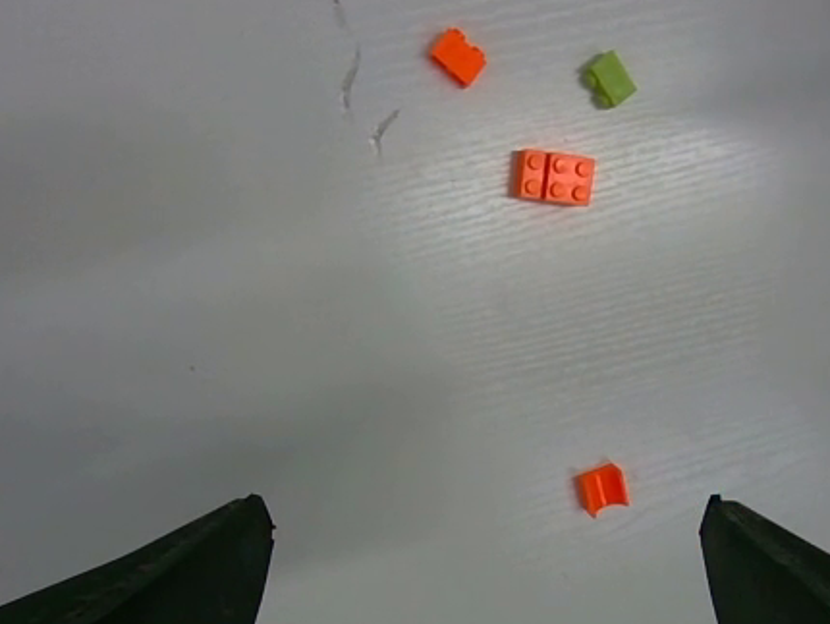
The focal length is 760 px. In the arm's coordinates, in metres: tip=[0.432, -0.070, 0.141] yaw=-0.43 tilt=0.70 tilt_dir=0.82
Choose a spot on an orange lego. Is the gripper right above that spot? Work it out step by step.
Orange lego: at (460, 58)
Spot straight below the gripper: (404, 401)
Error right in the picture ≈ 0.021 m
Error up in the picture ≈ 0.113 m
Picture right, in the arm's axes = (cos(yaw), sin(yaw)) = (cos(-0.43), sin(-0.43)) = (0.909, -0.417)
Picture up, in the arm's axes = (-sin(yaw), cos(yaw)) = (0.417, 0.909)
Move = error right × picture right + error up × picture up = 0.021 × (0.909, -0.417) + 0.113 × (0.417, 0.909) = (0.066, 0.094) m
Goal = tip + move = (0.432, -0.070) + (0.066, 0.094) = (0.498, 0.024) m
Distance to move = √(0.066² + 0.094²) = 0.115 m
Lined up (within 0.02 m)? 0.115 ≥ 0.02, so no
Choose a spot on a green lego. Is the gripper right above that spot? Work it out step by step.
Green lego: at (607, 78)
Spot straight below the gripper: (404, 401)
Error right in the picture ≈ 0.071 m
Error up in the picture ≈ 0.109 m
Picture right, in the arm's axes = (cos(yaw), sin(yaw)) = (cos(-0.43), sin(-0.43)) = (0.909, -0.417)
Picture up, in the arm's axes = (-sin(yaw), cos(yaw)) = (0.417, 0.909)
Move = error right × picture right + error up × picture up = 0.071 × (0.909, -0.417) + 0.109 × (0.417, 0.909) = (0.110, 0.069) m
Goal = tip + move = (0.432, -0.070) + (0.110, 0.069) = (0.542, -0.001) m
Distance to move = √(0.110² + 0.069²) = 0.130 m
Lined up (within 0.02 m)? 0.130 ≥ 0.02, so no
